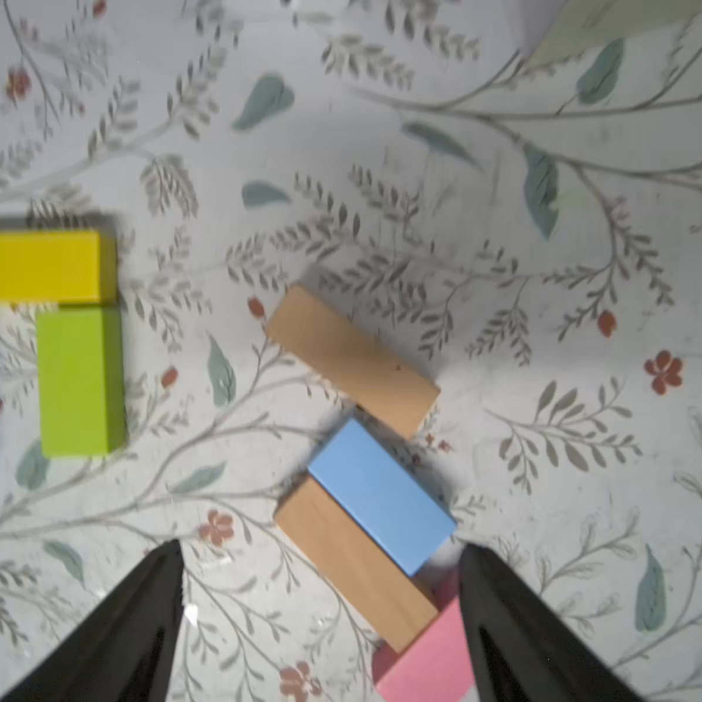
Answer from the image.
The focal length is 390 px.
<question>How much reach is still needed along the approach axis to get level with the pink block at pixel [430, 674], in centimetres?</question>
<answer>~2.8 cm.</answer>
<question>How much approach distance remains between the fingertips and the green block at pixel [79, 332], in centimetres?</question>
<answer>~9.1 cm.</answer>
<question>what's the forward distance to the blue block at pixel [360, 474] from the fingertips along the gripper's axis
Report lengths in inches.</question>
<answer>~2.5 in.</answer>
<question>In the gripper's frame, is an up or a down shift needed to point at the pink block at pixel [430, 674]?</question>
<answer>Down.</answer>
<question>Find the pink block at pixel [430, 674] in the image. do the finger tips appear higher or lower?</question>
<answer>Higher.</answer>
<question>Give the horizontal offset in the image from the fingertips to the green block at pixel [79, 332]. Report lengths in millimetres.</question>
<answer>Left 108 mm.</answer>
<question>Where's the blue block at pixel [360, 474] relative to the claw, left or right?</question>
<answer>Right.</answer>
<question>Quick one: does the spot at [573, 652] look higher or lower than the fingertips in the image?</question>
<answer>Lower.</answer>
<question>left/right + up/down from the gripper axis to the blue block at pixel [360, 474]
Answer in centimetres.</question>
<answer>Right 1.3 cm and down 3.2 cm.</answer>
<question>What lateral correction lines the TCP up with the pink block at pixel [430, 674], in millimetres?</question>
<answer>Right 44 mm.</answer>
